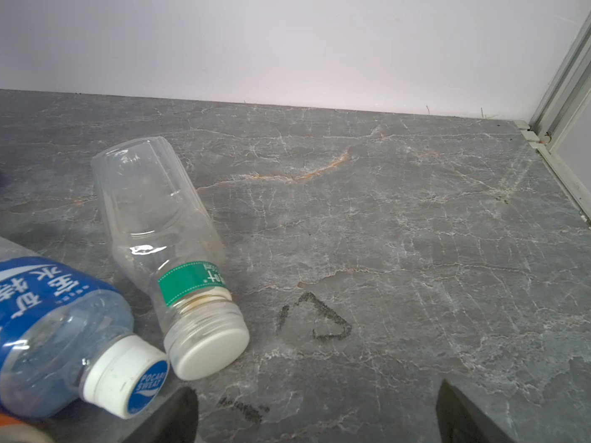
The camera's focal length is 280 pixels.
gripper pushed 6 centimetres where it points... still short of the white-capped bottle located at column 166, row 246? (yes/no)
Yes

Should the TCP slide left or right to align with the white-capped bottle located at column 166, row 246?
Left

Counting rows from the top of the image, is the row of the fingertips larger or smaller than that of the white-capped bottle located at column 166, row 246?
Larger

